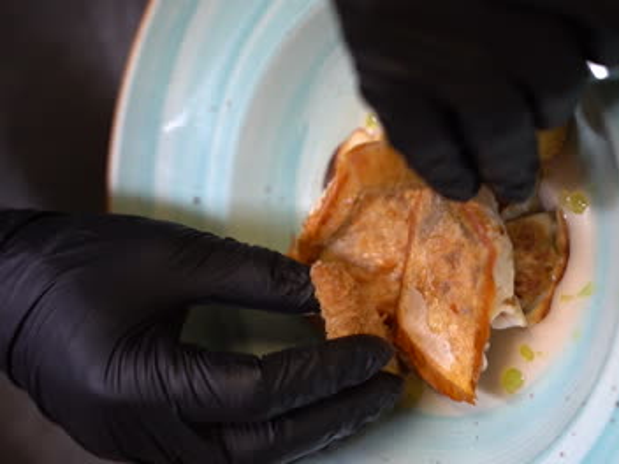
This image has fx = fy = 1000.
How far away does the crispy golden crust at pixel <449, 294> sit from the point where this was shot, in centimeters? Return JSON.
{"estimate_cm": 39.6}

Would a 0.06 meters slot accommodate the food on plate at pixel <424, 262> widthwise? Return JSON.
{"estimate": false}

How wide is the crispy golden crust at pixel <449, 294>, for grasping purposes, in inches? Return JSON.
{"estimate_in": 1.4}

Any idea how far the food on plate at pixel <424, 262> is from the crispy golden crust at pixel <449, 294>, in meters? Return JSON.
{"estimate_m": 0.018}

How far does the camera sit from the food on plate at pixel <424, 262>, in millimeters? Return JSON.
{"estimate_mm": 404}

